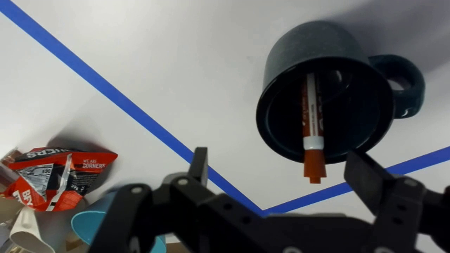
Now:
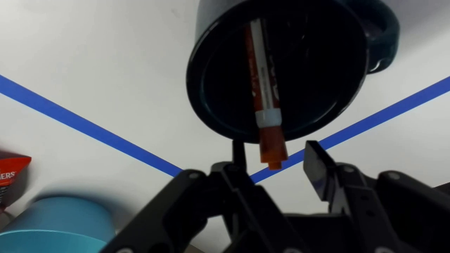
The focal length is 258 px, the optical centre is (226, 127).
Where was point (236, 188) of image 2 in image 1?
on the gripper
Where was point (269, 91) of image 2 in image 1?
[316, 123]
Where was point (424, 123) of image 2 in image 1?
out of view
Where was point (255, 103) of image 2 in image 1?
[304, 130]
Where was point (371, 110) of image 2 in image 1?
[411, 153]
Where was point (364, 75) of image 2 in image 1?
[392, 119]
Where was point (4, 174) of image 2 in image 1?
[98, 164]
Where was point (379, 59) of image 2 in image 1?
[406, 108]
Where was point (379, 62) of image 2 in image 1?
[406, 110]
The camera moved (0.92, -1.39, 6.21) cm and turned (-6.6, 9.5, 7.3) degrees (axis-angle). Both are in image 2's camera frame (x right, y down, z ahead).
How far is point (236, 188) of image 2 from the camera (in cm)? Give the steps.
Match in image 1: it moves with the camera, so can't triangulate
Depth by eye ≈ 10.4 cm
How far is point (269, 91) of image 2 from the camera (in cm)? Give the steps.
Match in image 1: (316, 123)
Lens distortion: small
Corrected for the turn = (316, 123) rotated by (6.6, -9.5, -7.3) degrees = (268, 85)
Parallax in y = 85 - 91 = -6 px, too small to triangulate
Depth by eye ≈ 17.2 cm
